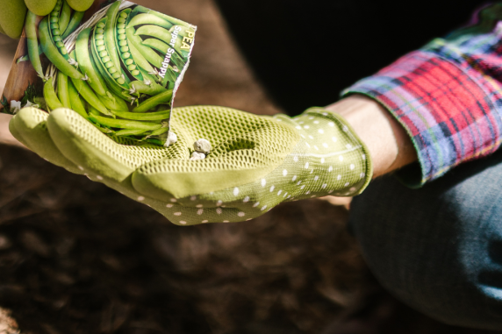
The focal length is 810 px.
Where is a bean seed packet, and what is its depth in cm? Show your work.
Pixel: (103, 66)
Edges: (14, 61), (185, 70)
Size in the image = sqrt((185 - 14)**2 + (70 - 61)**2) = 171 px
Actual size ~ 10.3 cm
Depth = focal length * actual size / size in the image = 810 * 10.3 / 171 = 48.8 cm
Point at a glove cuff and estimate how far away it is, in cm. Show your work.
Pixel: (332, 154)
Edges: (306, 110), (354, 194)
Size in the image = sqrt((354 - 306)**2 + (194 - 110)**2) = 97 px
Actual size ~ 5.8 cm
Depth = focal length * actual size / size in the image = 810 * 5.8 / 97 = 48.4 cm
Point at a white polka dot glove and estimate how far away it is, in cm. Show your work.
Pixel: (208, 159)
Edges: (12, 134), (369, 169)
Size in the image = sqrt((369 - 12)**2 + (169 - 134)**2) = 359 px
Actual size ~ 20.3 cm
Depth = focal length * actual size / size in the image = 810 * 20.3 / 359 = 45.8 cm
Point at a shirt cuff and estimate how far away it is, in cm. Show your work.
Pixel: (437, 111)
Edges: (386, 67), (483, 155)
Size in the image = sqrt((483 - 386)**2 + (155 - 67)**2) = 131 px
Actual size ~ 8.3 cm
Depth = focal length * actual size / size in the image = 810 * 8.3 / 131 = 51.3 cm
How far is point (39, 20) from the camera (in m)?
0.50
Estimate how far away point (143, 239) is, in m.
0.74
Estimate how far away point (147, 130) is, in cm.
48.1
